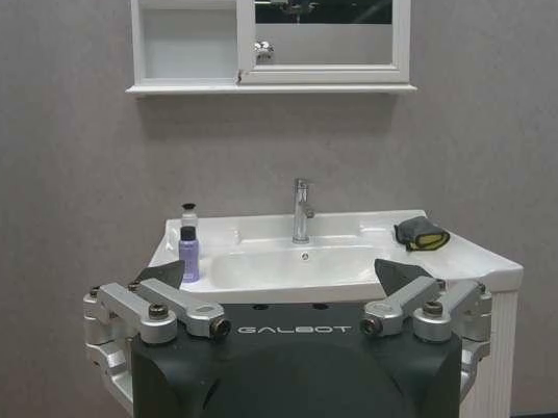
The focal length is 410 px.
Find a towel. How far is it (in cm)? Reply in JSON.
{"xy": [422, 234], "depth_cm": 110.8}
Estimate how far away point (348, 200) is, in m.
1.272
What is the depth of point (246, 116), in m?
1.210
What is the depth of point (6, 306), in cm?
121.1
